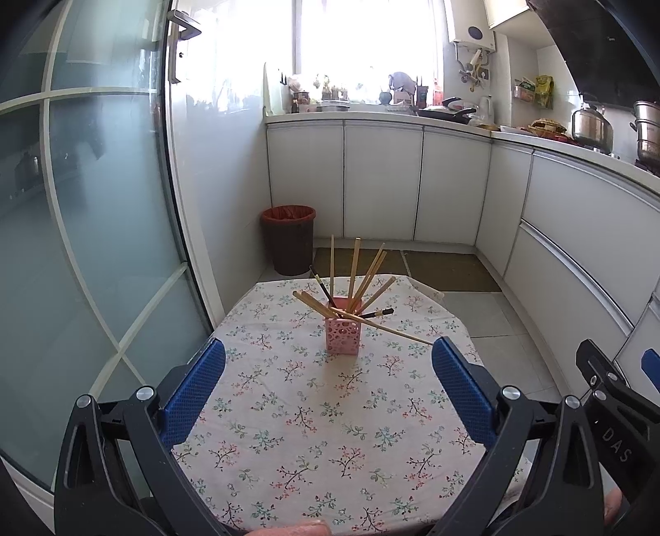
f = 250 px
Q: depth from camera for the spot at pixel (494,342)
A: 83.1 cm.
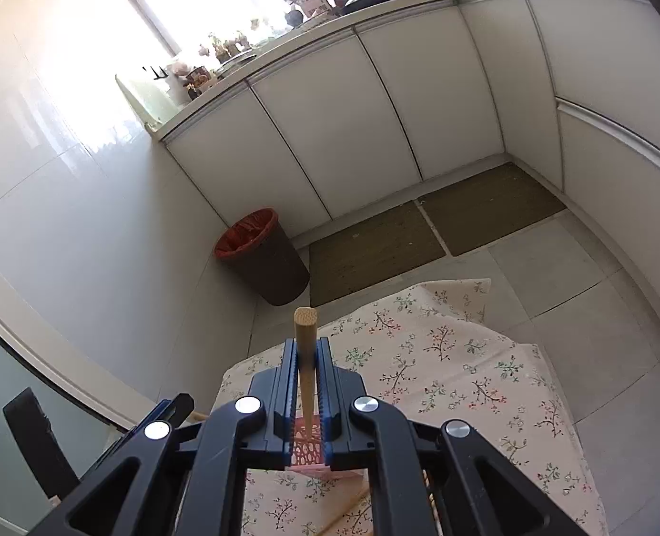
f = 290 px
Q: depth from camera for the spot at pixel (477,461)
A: 5.8 cm.
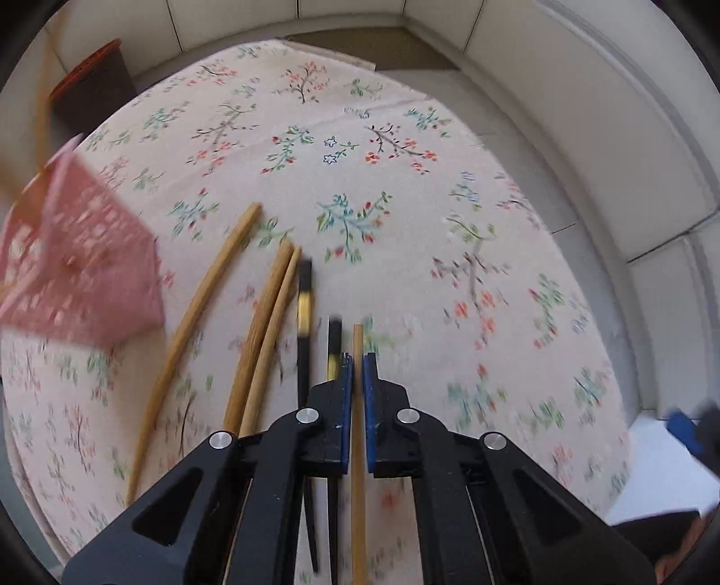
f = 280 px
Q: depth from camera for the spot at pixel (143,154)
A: 16.9 cm.
